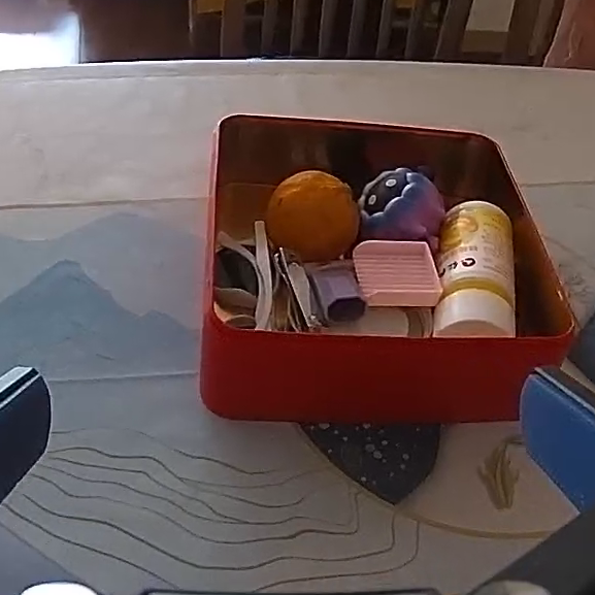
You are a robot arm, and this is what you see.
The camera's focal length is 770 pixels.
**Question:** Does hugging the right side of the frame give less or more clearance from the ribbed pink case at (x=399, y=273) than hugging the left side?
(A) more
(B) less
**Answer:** B

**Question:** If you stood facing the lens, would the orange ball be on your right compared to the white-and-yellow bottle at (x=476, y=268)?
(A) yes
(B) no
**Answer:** A

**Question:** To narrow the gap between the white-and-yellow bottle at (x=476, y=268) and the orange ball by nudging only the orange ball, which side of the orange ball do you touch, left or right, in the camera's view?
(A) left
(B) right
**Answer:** A

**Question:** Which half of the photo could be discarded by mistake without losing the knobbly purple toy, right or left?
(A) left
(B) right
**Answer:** A

